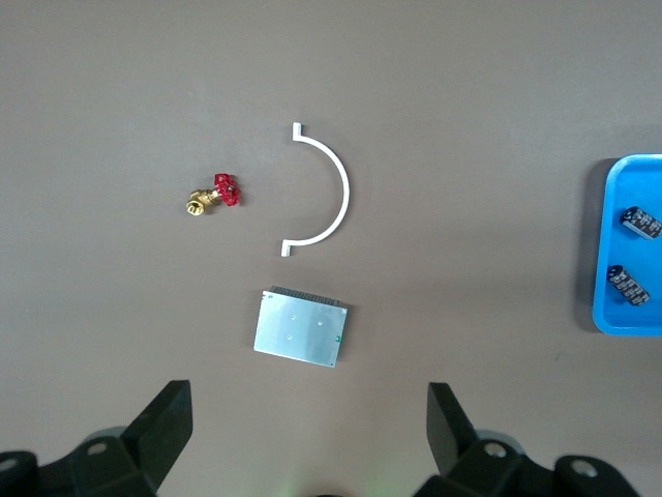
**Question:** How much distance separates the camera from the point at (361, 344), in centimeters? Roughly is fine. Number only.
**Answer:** 65

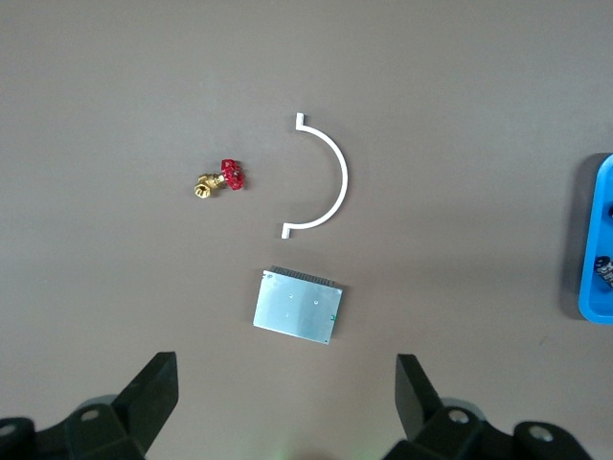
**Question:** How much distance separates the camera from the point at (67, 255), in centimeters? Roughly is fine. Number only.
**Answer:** 66

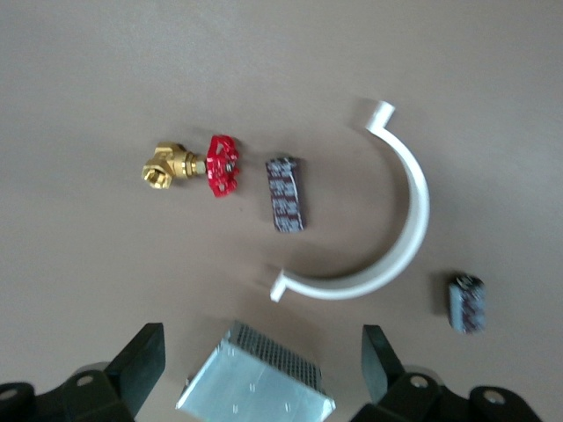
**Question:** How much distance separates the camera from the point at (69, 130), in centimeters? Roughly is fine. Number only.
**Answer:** 30

